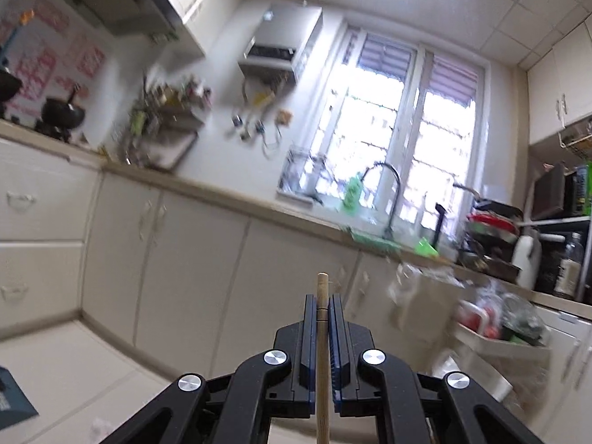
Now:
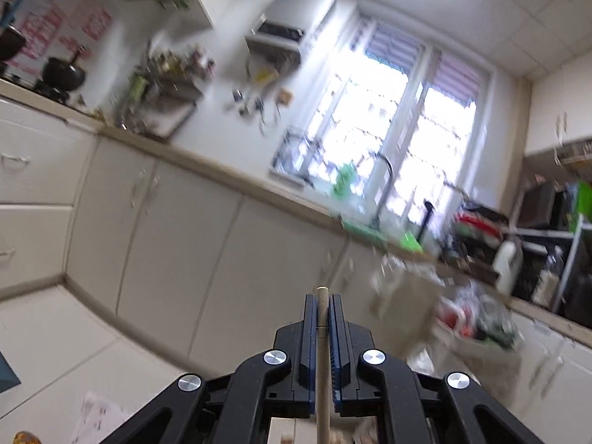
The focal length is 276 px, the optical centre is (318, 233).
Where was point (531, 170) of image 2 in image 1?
[538, 160]
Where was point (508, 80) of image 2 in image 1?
[503, 72]
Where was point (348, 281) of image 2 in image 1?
[364, 294]
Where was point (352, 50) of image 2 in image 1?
[345, 64]
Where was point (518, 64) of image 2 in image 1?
[510, 54]
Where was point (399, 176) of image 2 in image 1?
[408, 185]
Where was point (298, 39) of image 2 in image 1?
[290, 58]
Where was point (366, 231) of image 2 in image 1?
[378, 241]
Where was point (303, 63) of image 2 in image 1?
[297, 81]
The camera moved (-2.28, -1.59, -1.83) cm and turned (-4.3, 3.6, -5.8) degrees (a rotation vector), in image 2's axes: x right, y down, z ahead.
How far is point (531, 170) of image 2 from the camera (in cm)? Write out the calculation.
Same point in image 1: (538, 160)
Lens distortion: too large to triangulate
Depth by eye ≈ 143.7 cm
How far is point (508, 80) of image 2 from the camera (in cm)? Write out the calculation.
Same point in image 1: (503, 72)
Lens distortion: too large to triangulate
Depth by eye ≈ 146.3 cm
